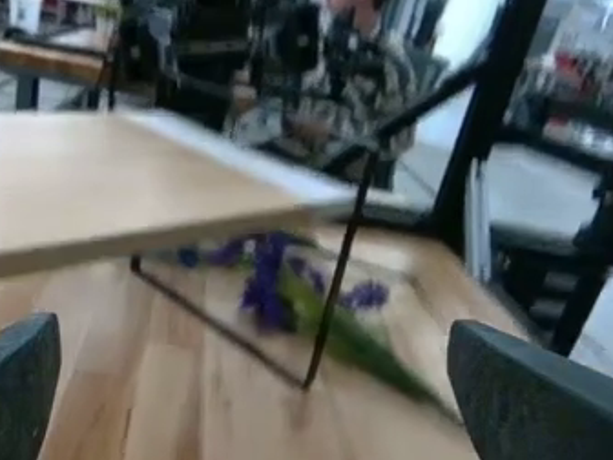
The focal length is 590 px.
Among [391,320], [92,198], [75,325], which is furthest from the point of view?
[391,320]

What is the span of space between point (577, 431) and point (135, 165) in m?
0.283

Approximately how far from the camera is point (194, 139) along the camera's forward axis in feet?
1.331

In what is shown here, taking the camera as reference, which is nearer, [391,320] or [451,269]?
[391,320]

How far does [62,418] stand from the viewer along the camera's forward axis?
0.326 m

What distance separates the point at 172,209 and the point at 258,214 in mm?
50

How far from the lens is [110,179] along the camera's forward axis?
0.961 feet

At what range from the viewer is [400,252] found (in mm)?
717

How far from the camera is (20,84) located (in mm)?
1665

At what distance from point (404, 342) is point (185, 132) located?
253mm

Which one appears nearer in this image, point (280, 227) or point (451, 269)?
point (280, 227)

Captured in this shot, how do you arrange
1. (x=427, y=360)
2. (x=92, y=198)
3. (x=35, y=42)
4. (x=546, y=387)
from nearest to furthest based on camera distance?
(x=546, y=387), (x=92, y=198), (x=427, y=360), (x=35, y=42)

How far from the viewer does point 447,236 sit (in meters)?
0.822

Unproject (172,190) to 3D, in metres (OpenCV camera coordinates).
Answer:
(-0.070, -0.021, 0.303)

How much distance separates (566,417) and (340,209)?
285mm

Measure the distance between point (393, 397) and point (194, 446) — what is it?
0.160 meters

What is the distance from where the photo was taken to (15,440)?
0.080m

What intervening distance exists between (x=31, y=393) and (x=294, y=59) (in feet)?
1.729

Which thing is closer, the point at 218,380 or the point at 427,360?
the point at 218,380

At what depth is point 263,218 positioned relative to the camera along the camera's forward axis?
1.046ft

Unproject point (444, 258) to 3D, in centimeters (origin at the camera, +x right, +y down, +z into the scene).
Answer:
(15.9, 3.4, 73.5)

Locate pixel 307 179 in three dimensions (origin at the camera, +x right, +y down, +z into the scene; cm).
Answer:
(-0.1, -3.2, 38.4)

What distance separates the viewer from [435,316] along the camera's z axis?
57.7 cm
